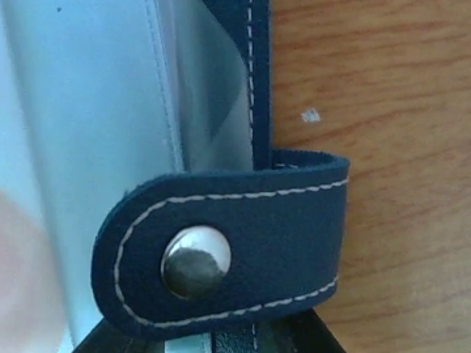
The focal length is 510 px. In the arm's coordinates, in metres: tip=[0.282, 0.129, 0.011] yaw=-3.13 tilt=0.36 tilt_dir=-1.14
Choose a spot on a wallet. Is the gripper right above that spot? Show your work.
Wallet: pixel (279, 211)
Where the gripper would land: (218, 301)
Error right in the image ~ 0.011 m
Error up in the image ~ 0.025 m
Image right, in the arm's axes = (cos(yaw), sin(yaw)) = (cos(-3.13), sin(-3.13)) = (-1.000, -0.012)
Image up, in the arm's axes = (-sin(yaw), cos(yaw)) = (0.012, -1.000)
Move = error right * image right + error up * image up = 0.011 * (-1.000, -0.012) + 0.025 * (0.012, -1.000) = (-0.011, -0.025) m
New position = tip + move = (0.282, 0.129) + (-0.011, -0.025) = (0.271, 0.104) m
Length of the move = sqrt((-0.011)**2 + (-0.025)**2) = 0.027 m
Lined up (within 0.02 m)? 0.027 >= 0.02, so no
